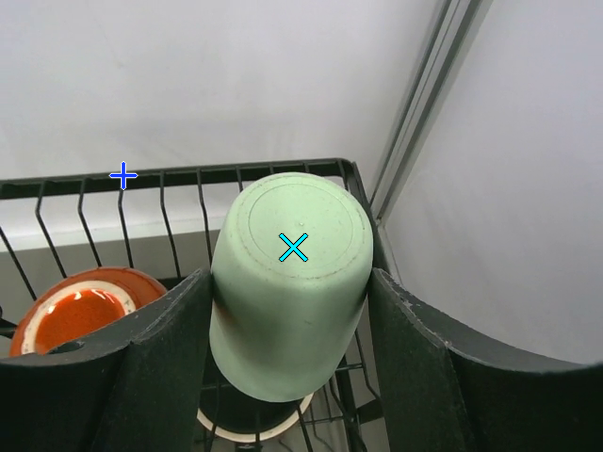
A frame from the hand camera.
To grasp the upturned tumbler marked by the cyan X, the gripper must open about 2 in.
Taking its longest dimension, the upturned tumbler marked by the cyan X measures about 4 in.
